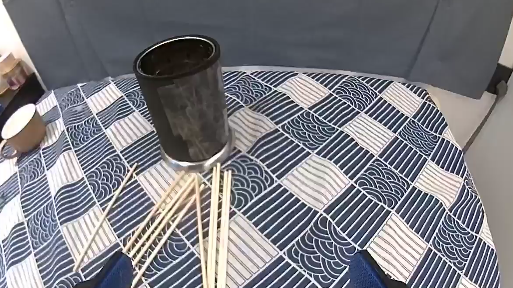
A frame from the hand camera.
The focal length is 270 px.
- Which one is deeper in the image, the tan mug or the black cylindrical holder?
- the tan mug
- Across, is the black cylindrical holder bigger than 5.2 cm?
- yes
- what's the real distance the pale wooden chopstick located at (132, 168) to the black cylindrical holder located at (178, 97)
[centimeters]
- 16.9 cm
